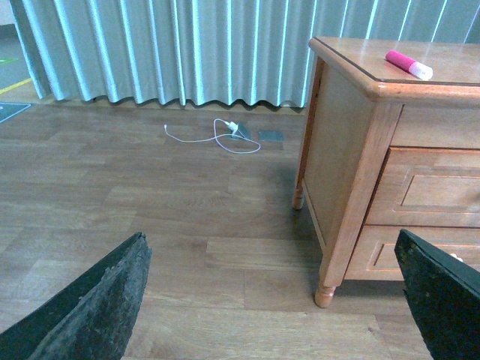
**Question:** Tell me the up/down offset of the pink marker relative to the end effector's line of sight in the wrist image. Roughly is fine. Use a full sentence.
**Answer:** The end-effector-frame vertical offset from the gripper line to the pink marker comes out to 5 millimetres up.

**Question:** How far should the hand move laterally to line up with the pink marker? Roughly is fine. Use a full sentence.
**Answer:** The off-center distance of the pink marker from the gripper centerline is 227 millimetres right.

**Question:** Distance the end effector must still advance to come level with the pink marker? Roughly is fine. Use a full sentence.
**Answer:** Counting only the direction the gripper points, the pink marker is ahead of the jaw tips by 371 millimetres.

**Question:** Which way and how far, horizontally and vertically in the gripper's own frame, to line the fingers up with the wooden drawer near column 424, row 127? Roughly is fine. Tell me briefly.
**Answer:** Go 246 millimetres right and 70 millimetres down.

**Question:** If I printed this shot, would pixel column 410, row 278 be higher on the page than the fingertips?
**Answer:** No.

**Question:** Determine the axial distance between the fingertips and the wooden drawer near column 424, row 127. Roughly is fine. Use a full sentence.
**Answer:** The remaining forward travel before the fingers are even with the wooden drawer near column 424, row 127 is 316 millimetres.

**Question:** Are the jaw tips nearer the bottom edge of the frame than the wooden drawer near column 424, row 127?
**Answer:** Yes.

